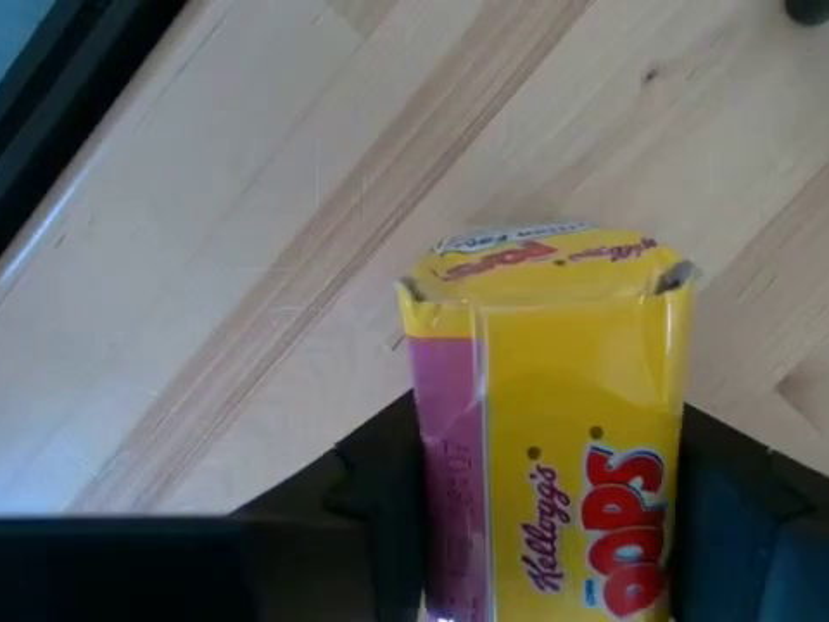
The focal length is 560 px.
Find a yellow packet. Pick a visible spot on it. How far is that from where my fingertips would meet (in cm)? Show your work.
Where the fingertips would meet: at (541, 403), depth ≈ 10.9 cm
Yellow packet: at (544, 308), depth ≈ 7.3 cm
Ahead = object depth - fingertip depth = 7.3 - 10.9 = -3.6 cm
Right of the fingertips ≈ -0.3 cm
Down from the fingertips ≈ -1.8 cm
Distance = √(ahead² + right² + down²) = √((-3.6)² + (-0.3)² + (-1.8)²) = 4.0 cm
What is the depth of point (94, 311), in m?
0.198
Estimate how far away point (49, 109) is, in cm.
18.0
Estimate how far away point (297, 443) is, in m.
0.209
